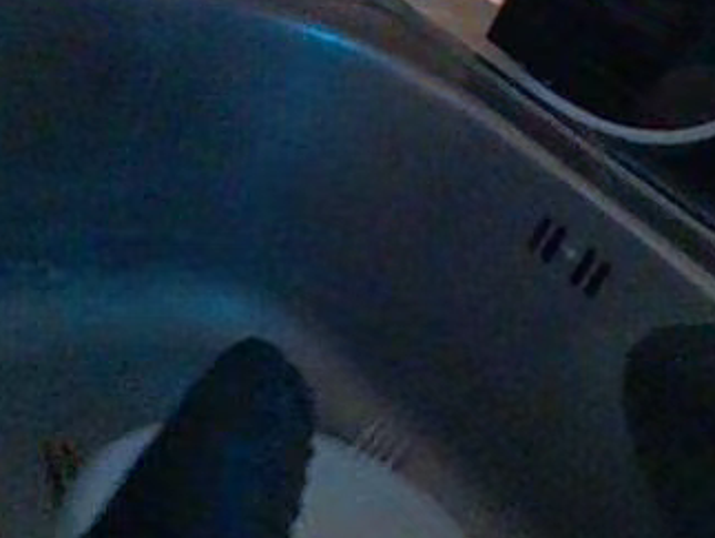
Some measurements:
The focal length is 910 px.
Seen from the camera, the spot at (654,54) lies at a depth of 0.45 m.
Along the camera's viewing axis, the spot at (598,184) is 0.41 m out.
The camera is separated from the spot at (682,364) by 0.09 m.
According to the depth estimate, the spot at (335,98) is 0.45 m from the camera.
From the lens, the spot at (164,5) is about 0.40 m away.
